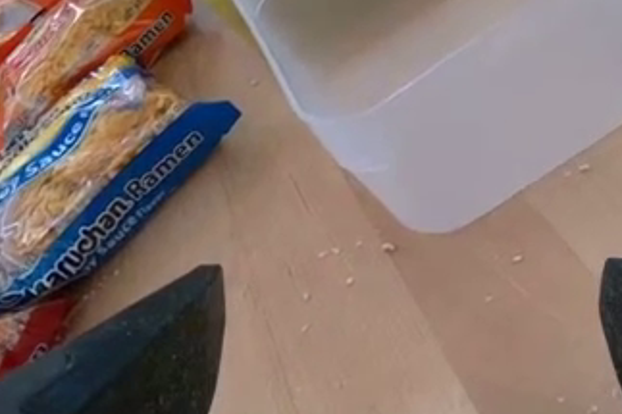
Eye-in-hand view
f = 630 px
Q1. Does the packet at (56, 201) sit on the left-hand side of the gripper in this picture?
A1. yes

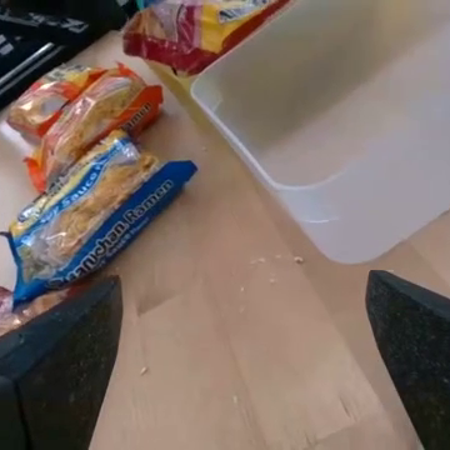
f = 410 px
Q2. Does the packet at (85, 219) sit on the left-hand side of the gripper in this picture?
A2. yes

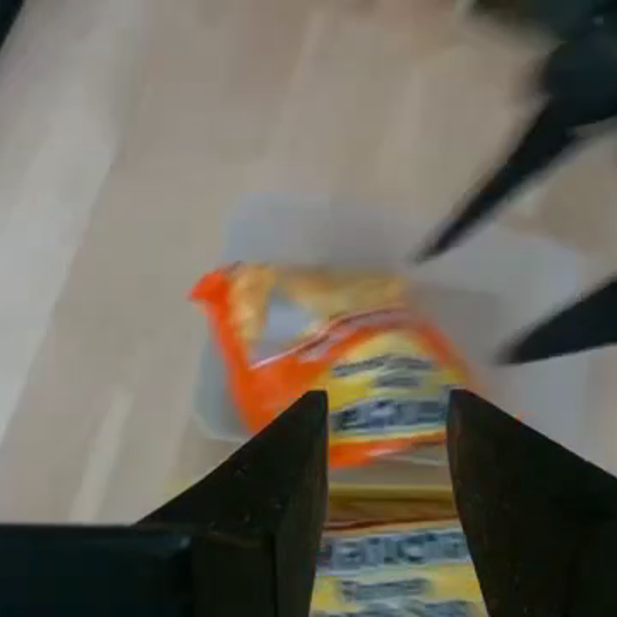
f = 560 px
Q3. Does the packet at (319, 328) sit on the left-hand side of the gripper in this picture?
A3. yes

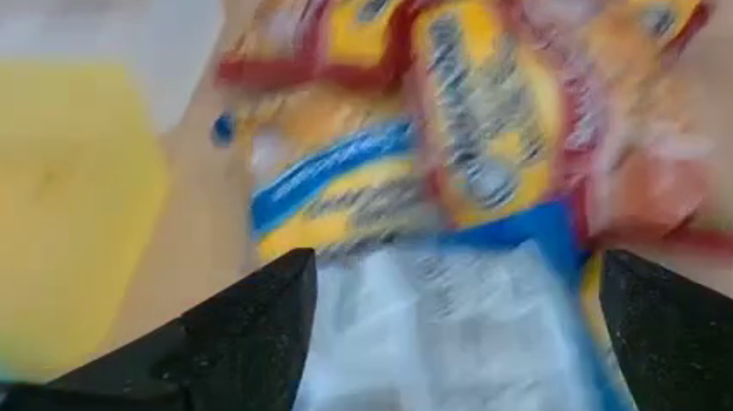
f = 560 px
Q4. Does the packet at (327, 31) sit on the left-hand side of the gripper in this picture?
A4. yes

